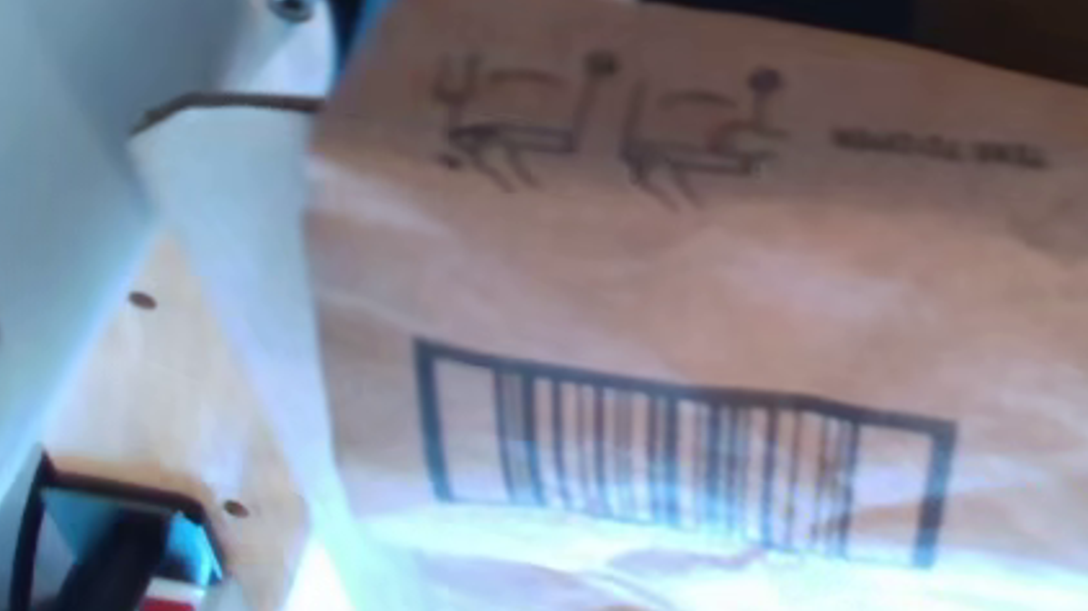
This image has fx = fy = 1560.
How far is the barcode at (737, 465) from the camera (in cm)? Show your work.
True span ≈ 7.4 cm
Endpoints: (420, 419), (943, 495)
Span in pixels = √((943 − 420)² + (495 − 419)²) = 528 px
Distance from the camera = focal length × true span / span in pixels = 1560 × 7.4 / 528 = 21.9 cm
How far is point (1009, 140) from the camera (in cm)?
19.8
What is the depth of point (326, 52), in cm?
29.9
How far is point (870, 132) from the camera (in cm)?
19.9
